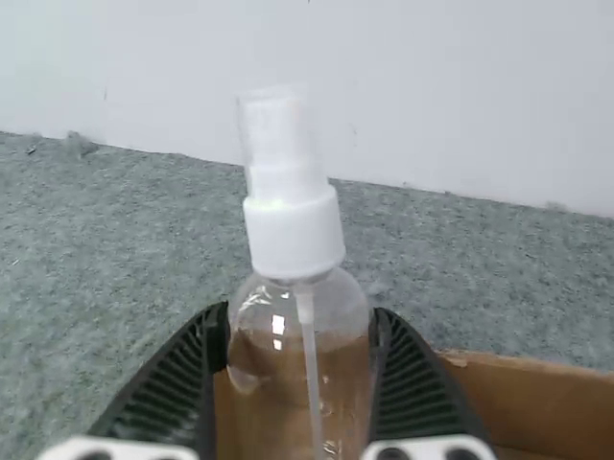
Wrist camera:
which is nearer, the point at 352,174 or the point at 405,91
The point at 405,91.
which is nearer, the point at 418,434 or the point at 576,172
The point at 418,434.
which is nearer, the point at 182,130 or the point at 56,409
The point at 56,409.
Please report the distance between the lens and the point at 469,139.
Roughly 38.8 cm.
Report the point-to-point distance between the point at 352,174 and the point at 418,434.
Roughly 38.1 cm.
